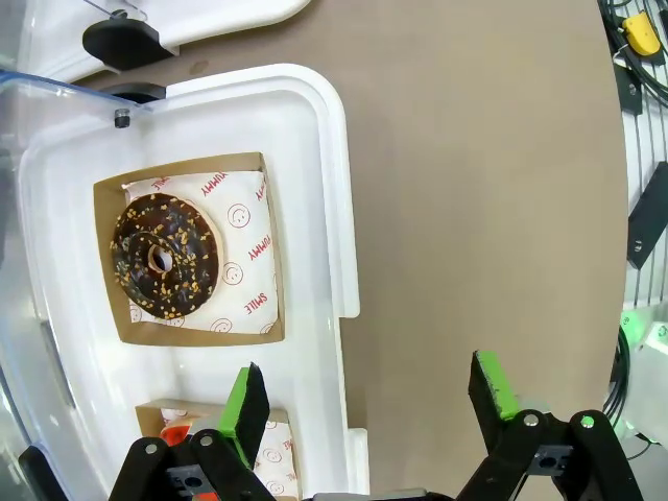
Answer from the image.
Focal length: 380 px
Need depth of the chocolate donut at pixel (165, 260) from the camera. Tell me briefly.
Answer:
Along the camera's viewing axis, the chocolate donut at pixel (165, 260) is 10.2 in out.
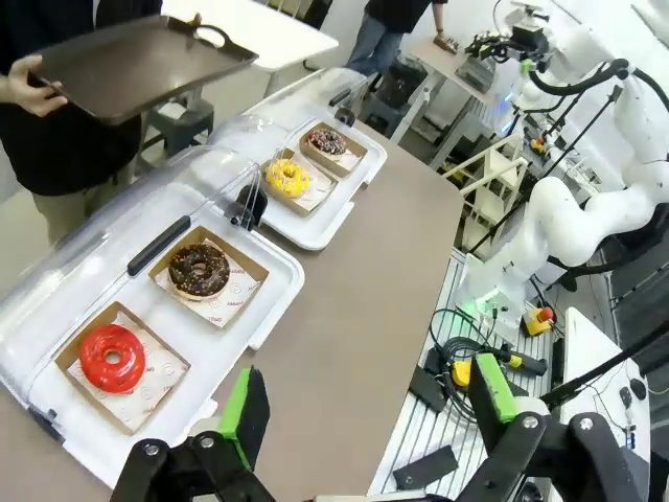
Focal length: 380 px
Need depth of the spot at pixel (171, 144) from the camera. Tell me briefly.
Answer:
Along the camera's viewing axis, the spot at pixel (171, 144) is 60.1 in out.
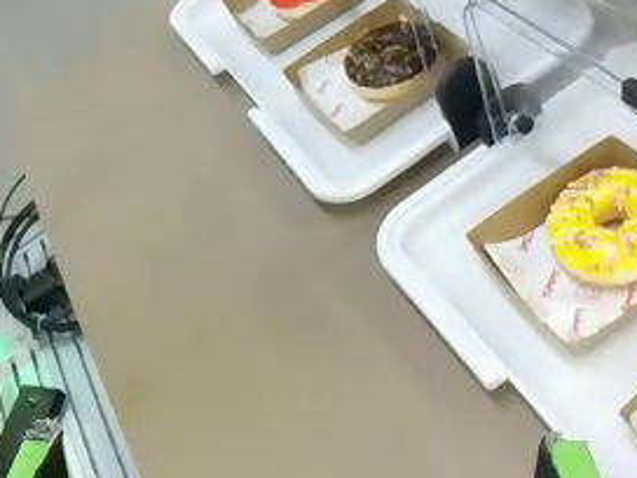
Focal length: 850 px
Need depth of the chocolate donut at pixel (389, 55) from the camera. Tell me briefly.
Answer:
Along the camera's viewing axis, the chocolate donut at pixel (389, 55) is 31.3 in out.
